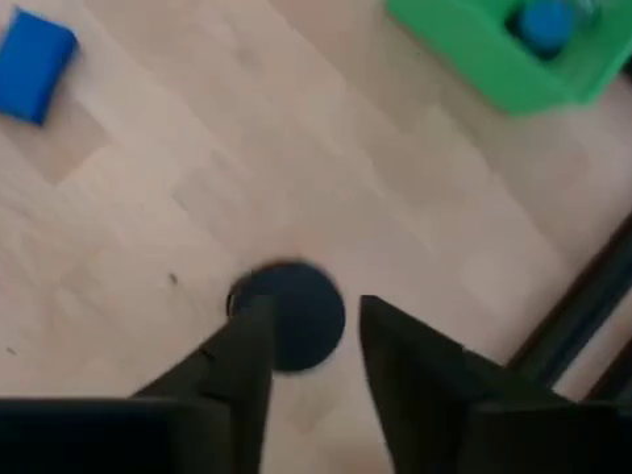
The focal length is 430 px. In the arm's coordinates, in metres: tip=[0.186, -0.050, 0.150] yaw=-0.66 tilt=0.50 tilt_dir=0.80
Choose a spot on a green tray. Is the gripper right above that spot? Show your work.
Green tray: at (516, 59)
Where the gripper would land: (276, 303)
Error right in the picture ≈ 0.138 m
Error up in the picture ≈ 0.142 m
Picture right, in the arm's axes = (cos(yaw), sin(yaw)) = (cos(-0.66), sin(-0.66)) = (0.790, -0.613)
Picture up, in the arm's axes = (-sin(yaw), cos(yaw)) = (0.613, 0.790)
Move = error right × picture right + error up × picture up = 0.138 × (0.790, -0.613) + 0.142 × (0.613, 0.790) = (0.196, 0.028) m
Target = tip + move = (0.186, -0.050) + (0.196, 0.028) = (0.382, -0.022) m
Distance to move = √(0.196² + 0.028²) = 0.198 m
Lined up (within 0.02 m)? 0.198 ≥ 0.02, so no
